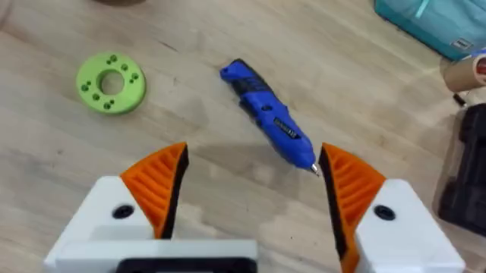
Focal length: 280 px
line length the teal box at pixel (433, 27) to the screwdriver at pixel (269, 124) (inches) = 13.8
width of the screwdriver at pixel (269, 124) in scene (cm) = 5.3
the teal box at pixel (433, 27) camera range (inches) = 19.3
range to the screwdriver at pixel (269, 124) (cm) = 41.8
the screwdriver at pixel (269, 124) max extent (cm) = 22.8
